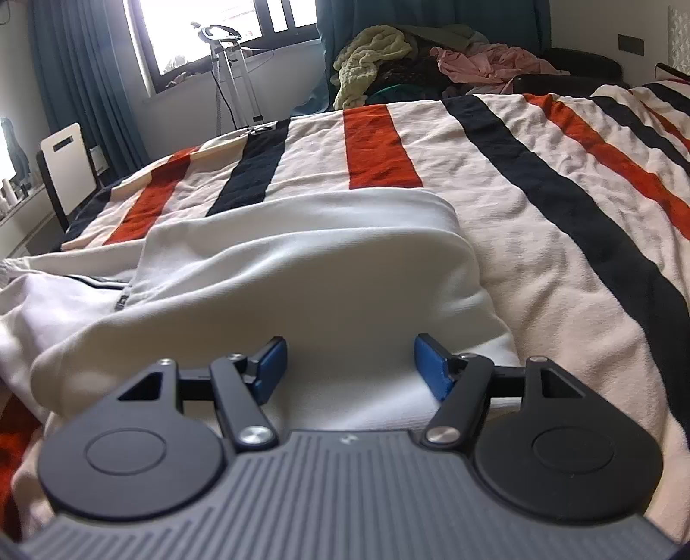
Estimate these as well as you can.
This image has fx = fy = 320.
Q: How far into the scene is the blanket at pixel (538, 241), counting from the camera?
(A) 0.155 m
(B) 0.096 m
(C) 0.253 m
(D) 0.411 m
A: (C)
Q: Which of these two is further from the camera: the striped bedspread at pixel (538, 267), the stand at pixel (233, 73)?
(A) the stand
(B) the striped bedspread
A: (A)
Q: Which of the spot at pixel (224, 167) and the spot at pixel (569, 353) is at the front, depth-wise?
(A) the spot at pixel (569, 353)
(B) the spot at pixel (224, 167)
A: (A)
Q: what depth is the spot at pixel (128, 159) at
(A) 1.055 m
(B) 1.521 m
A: (B)
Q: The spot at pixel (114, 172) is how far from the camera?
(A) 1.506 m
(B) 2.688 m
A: (A)
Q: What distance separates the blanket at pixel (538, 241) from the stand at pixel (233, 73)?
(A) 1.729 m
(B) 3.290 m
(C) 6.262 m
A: (A)
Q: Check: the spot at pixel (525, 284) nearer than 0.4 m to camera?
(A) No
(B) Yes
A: (B)
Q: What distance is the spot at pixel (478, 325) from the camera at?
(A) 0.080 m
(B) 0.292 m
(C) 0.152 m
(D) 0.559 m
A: (C)
